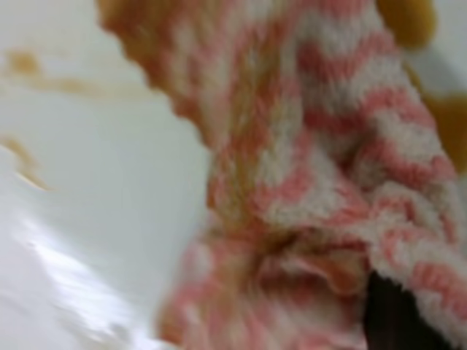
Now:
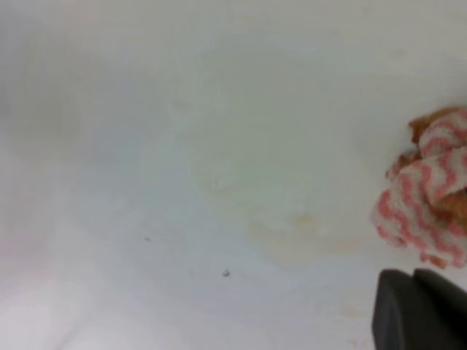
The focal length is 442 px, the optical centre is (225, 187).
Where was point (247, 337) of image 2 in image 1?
out of view
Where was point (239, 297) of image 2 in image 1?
out of view
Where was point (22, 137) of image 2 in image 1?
out of view
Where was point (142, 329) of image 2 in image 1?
out of view
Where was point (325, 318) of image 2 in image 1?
out of view
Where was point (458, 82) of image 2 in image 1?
out of view
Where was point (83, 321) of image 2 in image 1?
out of view
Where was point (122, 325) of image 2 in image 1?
out of view
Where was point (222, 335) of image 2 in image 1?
out of view
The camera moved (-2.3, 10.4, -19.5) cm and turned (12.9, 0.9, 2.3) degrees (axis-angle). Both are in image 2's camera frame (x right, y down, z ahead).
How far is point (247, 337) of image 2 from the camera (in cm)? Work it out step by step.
In image 1: out of view, so can't triangulate
Depth ≈ 38.5 cm
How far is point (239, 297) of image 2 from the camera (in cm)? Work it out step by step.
In image 1: out of view, so can't triangulate
Depth ≈ 38.8 cm
